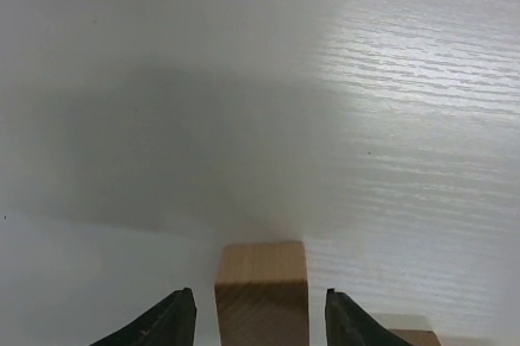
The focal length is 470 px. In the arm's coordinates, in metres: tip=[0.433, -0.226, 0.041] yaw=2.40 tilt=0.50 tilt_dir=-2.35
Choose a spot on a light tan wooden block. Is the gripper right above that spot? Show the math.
Light tan wooden block: at (262, 280)
Spot straight below the gripper: (257, 299)
Offset right in the picture ≈ 0.002 m
Offset up in the picture ≈ 0.007 m
Picture right, in the arm's axes = (cos(yaw), sin(yaw)) = (cos(2.40), sin(2.40)) = (-0.737, 0.675)
Picture up, in the arm's axes = (-sin(yaw), cos(yaw)) = (-0.675, -0.737)
Move = offset right * picture right + offset up * picture up = 0.002 * (-0.737, 0.675) + 0.007 * (-0.675, -0.737) = (-0.006, -0.004) m
Goal = tip + move = (0.433, -0.226) + (-0.006, -0.004) = (0.427, -0.230) m
Length of the move = sqrt((-0.006)^2 + (-0.004)^2) = 0.007 m
Lined up (within 0.02 m)? 0.007 < 0.02, so yes
